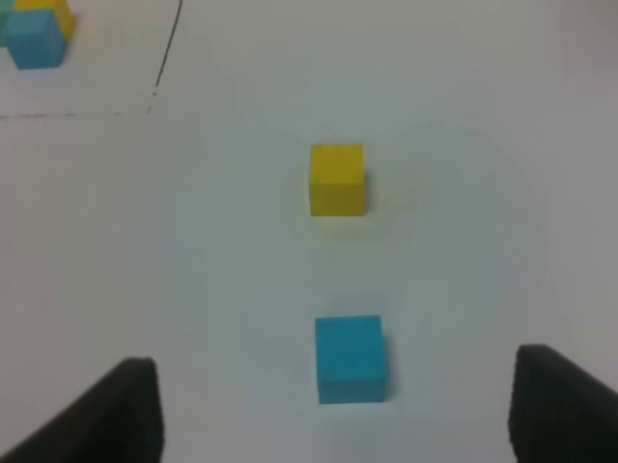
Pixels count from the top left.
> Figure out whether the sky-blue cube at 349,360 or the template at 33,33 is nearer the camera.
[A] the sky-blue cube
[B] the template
[A] the sky-blue cube
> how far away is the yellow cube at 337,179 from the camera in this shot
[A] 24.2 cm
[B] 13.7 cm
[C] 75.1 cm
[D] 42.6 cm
[D] 42.6 cm
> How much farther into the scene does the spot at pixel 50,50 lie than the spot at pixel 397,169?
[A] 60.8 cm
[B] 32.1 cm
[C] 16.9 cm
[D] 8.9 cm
[D] 8.9 cm
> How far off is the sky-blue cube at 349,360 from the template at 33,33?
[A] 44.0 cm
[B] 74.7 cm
[A] 44.0 cm
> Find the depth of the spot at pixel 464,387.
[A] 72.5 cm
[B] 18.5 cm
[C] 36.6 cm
[C] 36.6 cm
